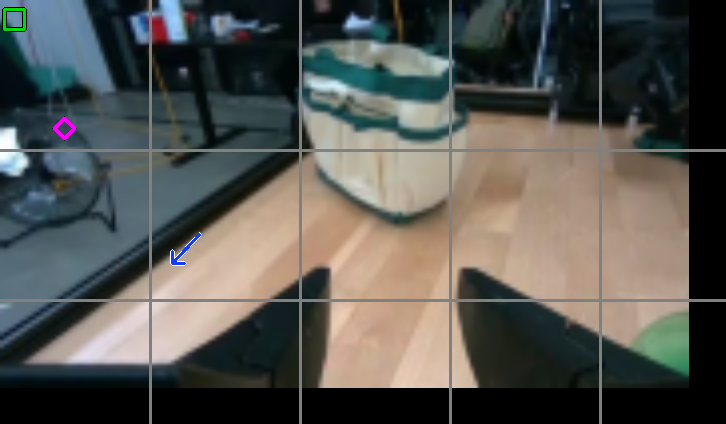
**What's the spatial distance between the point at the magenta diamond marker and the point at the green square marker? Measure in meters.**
roughly 2.32 m

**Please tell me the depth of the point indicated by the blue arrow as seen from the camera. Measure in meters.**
Maybe 0.36 m.

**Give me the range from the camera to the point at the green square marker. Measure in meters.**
3.37 m or so.

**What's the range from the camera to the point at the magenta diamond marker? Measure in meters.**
1.85 m or so.

